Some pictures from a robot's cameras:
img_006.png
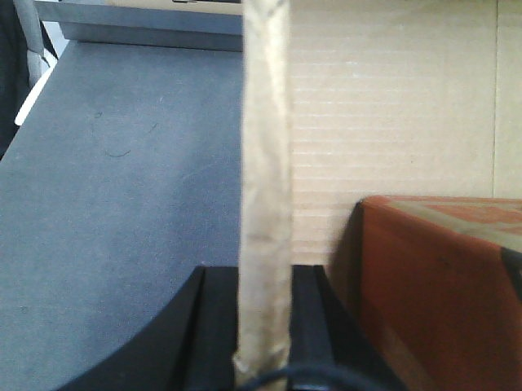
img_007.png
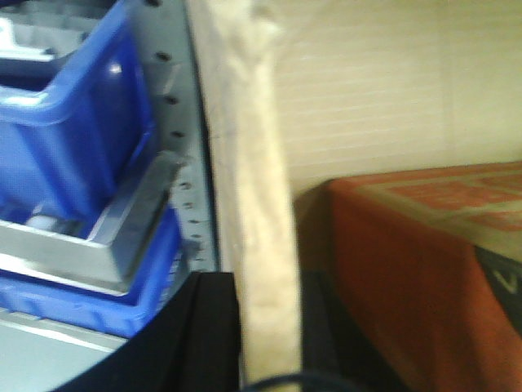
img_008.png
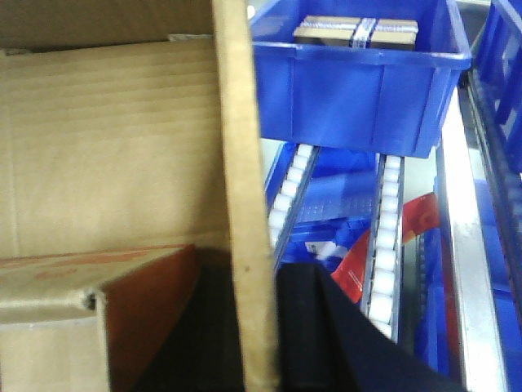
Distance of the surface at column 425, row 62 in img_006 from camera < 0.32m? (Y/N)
Y
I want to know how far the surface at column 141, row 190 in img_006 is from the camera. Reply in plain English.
About 0.59m from the camera.
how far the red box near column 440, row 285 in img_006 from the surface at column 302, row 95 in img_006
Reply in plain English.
My estimate is 0.13m.
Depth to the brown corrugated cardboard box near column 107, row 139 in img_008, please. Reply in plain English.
Close to 0.26m.
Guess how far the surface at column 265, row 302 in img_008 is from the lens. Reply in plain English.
About 0.07m from the camera.
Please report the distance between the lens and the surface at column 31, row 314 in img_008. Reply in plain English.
I'd estimate 0.12m.
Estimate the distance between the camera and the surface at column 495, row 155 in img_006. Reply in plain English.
Around 0.26m.
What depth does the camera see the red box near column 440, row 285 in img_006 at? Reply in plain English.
Maybe 0.14m.
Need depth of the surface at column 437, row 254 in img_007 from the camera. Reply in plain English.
I'd estimate 0.18m.
